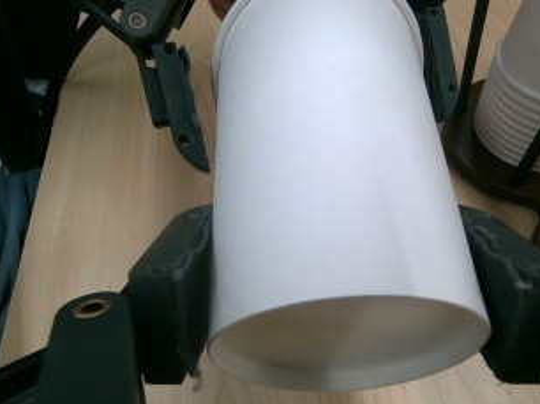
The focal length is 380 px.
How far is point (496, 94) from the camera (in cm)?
20.7
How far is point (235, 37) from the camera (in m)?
0.10
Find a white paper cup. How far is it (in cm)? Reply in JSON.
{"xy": [373, 244], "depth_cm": 6.2}
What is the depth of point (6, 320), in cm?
22.8
